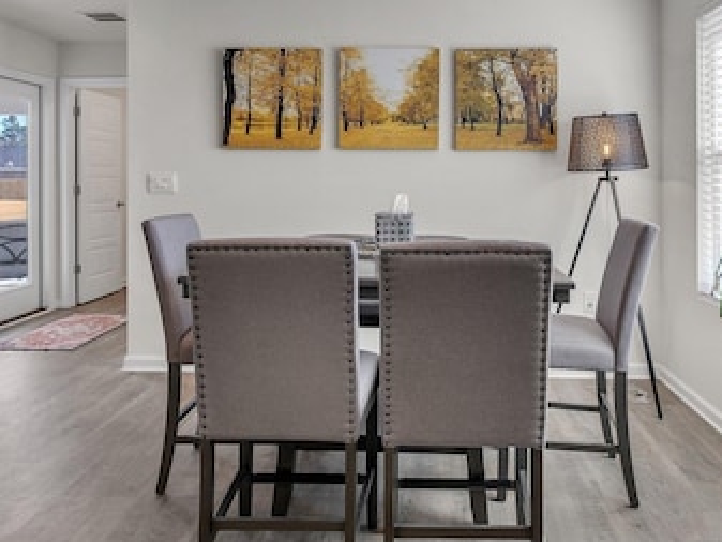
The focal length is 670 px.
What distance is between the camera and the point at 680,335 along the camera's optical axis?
11.8 ft

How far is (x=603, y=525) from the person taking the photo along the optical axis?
2.29m

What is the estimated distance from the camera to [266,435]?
184cm

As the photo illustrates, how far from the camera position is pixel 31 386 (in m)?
4.01

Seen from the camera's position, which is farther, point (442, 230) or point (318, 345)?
point (442, 230)

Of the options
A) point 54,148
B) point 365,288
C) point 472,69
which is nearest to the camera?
point 365,288

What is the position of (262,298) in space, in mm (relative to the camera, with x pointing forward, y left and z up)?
(1742, 247, -65)

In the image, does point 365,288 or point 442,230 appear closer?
point 365,288

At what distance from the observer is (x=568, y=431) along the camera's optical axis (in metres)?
3.16

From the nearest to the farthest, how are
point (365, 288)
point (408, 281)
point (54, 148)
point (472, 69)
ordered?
point (408, 281)
point (365, 288)
point (472, 69)
point (54, 148)

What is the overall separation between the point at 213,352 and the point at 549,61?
2819mm

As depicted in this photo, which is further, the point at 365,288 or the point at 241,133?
the point at 241,133

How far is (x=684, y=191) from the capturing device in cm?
348

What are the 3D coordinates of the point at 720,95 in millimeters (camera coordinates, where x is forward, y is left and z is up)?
(3071, -1769, 861)

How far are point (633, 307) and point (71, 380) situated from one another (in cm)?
322

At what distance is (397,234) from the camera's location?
2638 mm

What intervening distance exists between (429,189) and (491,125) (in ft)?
1.73

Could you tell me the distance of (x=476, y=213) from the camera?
12.8 ft

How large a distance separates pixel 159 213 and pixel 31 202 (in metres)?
2.41

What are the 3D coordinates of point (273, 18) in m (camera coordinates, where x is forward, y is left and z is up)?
(3.91, 0.52, 1.53)

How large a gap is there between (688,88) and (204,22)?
9.23 ft

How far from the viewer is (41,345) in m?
4.91

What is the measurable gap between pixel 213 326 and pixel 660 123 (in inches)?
121
